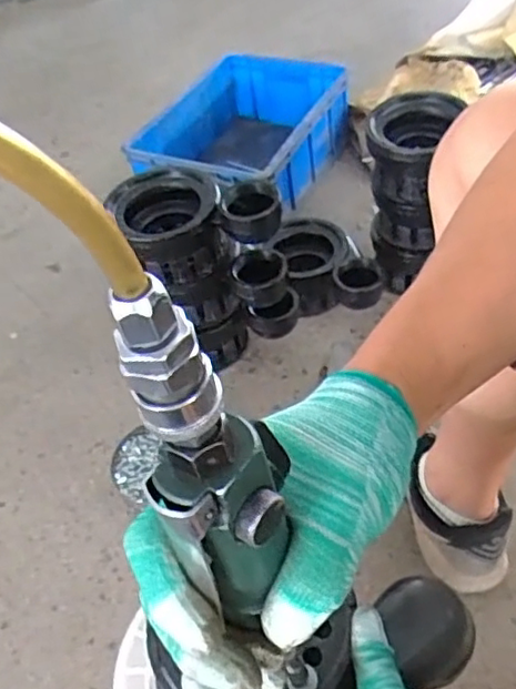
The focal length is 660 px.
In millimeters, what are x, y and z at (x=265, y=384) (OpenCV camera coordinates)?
(13, 58, 955)

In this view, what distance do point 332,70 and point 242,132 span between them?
223 mm

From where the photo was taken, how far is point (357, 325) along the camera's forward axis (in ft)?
3.31

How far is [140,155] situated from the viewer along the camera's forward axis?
1150mm

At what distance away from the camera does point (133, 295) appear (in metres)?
0.16

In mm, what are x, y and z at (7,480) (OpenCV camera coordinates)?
(-328, 180, 880)

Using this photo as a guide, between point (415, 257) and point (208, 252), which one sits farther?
point (415, 257)

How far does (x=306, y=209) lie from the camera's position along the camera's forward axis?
4.000 ft

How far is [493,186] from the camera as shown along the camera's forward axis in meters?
0.35

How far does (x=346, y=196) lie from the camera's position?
4.010ft

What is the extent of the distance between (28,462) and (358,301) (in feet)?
1.66

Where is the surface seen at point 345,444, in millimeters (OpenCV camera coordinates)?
(37, 42, 275)

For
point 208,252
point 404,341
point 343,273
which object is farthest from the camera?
point 343,273

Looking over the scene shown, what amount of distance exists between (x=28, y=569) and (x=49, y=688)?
5.81 inches

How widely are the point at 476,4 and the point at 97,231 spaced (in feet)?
4.54

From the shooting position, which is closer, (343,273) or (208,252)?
(208,252)

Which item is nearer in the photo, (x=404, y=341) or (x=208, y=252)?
(x=404, y=341)

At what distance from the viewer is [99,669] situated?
714 mm

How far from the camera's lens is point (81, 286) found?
1.14 metres

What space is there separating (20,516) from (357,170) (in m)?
0.87

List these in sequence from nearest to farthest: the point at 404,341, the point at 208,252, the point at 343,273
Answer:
the point at 404,341 → the point at 208,252 → the point at 343,273

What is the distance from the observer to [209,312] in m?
0.90

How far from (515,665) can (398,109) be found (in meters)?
0.70
